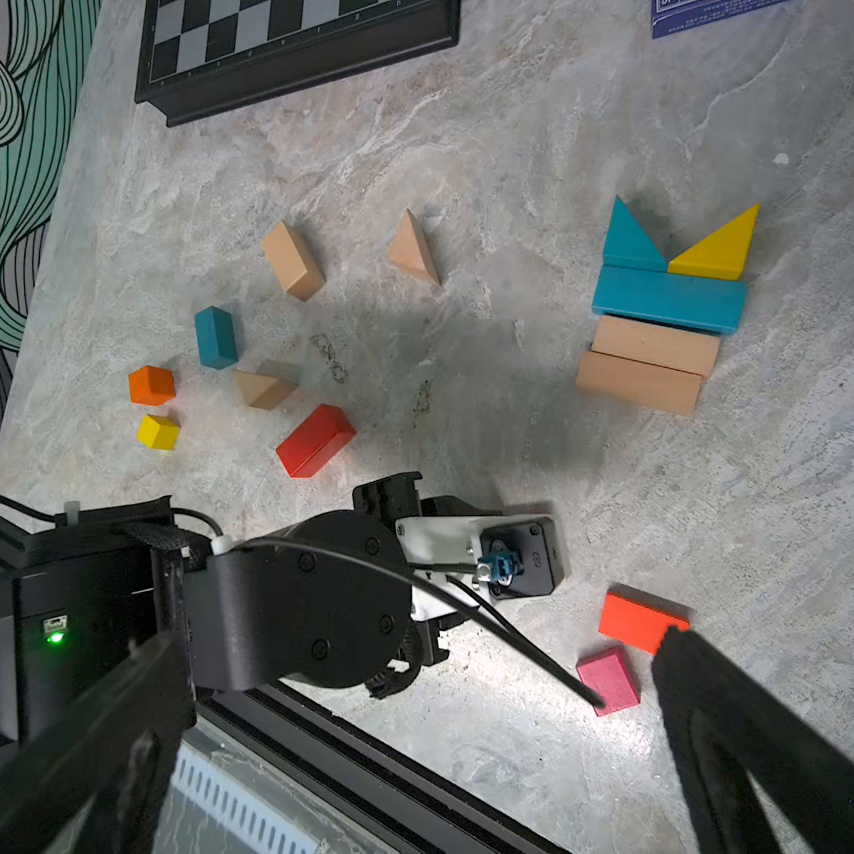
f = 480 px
Gripper fixed: must the teal bar at (668, 299) move left to align with it? True or false?
=> true
the spot where the teal bar at (668, 299) is: what camera-relative move (left/right, up/down, forward/back) gets the teal wedge at (628, 236) there? No need to be exact.
=> 0.03 meters right; 0.04 meters down; 0.00 meters back
Moving left or right — which one takes the gripper toward the tan block at (292, 259)?
=> left
